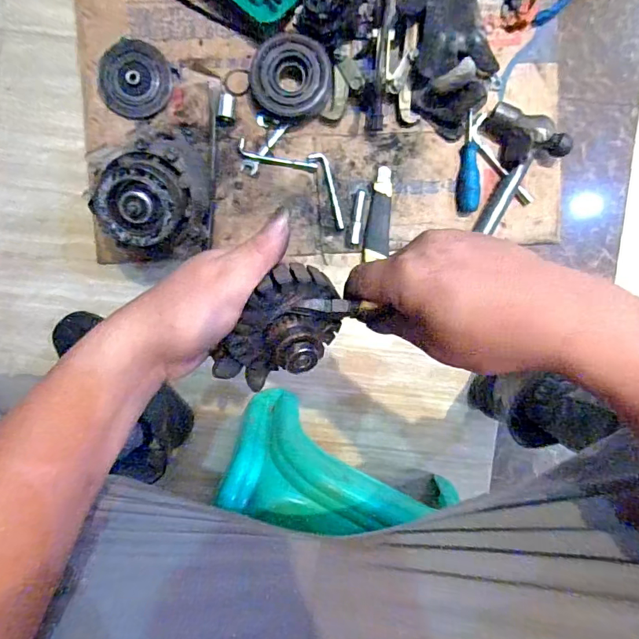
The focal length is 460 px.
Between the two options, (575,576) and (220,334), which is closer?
(220,334)

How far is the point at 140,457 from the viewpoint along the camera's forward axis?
0.583m

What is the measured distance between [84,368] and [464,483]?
65.5cm

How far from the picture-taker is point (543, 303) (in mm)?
222

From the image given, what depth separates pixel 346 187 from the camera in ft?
2.227

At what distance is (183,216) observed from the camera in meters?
0.550

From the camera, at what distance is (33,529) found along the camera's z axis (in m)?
0.236

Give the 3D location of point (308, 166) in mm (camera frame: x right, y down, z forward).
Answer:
(-16, -229, 683)

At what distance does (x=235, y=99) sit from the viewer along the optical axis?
672 mm

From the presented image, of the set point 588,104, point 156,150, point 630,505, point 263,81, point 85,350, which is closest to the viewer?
point 85,350

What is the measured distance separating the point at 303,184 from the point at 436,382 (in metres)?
0.367

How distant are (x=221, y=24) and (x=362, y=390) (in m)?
0.586

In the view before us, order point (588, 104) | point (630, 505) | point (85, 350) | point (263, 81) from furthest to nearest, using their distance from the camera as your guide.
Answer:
point (588, 104) > point (263, 81) > point (630, 505) > point (85, 350)

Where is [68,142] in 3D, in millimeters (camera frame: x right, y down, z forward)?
(-373, -264, 678)

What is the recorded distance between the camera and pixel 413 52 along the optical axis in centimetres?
65.1

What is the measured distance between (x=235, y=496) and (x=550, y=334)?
1.309ft

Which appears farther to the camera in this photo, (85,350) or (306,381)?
(306,381)

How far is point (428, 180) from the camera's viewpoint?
684mm

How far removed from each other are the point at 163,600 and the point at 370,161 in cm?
59.9

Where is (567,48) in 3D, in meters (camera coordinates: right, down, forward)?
(0.387, -0.423, 0.711)

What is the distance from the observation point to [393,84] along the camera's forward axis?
2.130 ft

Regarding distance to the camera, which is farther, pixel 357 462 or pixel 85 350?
pixel 357 462

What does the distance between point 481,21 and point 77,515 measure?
30.75 inches
